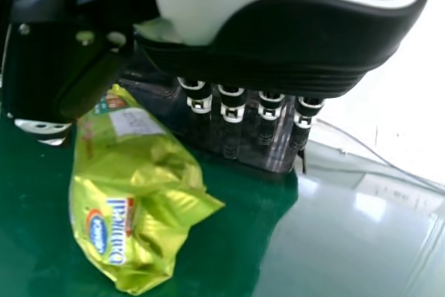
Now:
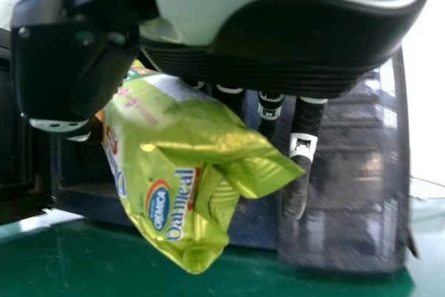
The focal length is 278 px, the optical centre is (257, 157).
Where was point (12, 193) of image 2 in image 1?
out of view
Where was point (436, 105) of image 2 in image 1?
[383, 74]
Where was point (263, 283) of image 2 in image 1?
hidden
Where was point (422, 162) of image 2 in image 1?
[353, 120]
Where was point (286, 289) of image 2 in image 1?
hidden
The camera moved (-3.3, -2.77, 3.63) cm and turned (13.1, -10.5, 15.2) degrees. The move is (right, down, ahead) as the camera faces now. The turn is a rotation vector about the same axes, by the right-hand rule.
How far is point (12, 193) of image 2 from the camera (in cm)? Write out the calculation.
In image 1: out of view, so can't triangulate
Estimated depth: about 22.5 cm
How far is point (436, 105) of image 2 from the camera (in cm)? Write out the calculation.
In image 1: (383, 74)
Lens distortion: too large to triangulate
Estimated depth: about 49.1 cm
